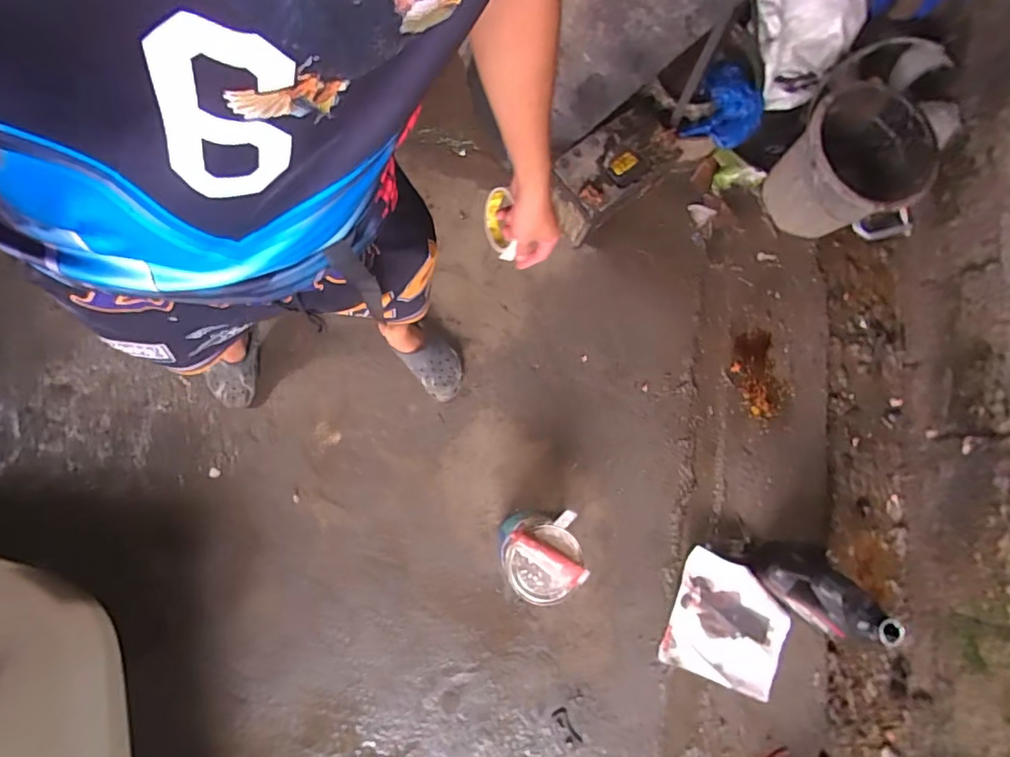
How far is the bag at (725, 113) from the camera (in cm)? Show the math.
Opposite edges: (735, 61), (698, 137)
Real size ~ 20.9 cm
Apparent size = sqrt((735 - 698)**2 + (137 - 61)**2) = 85 px
Focal length ~ 540 px
Distance from the camera = focal length * real size / apparent size = 540 * 20.9 / 85 = 132.8 cm
